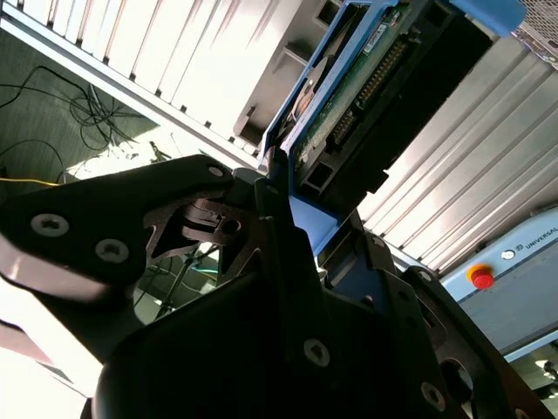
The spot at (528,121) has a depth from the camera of 44.4 cm.
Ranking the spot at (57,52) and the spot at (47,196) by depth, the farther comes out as the spot at (57,52).
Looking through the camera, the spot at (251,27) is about 42.7 cm away.
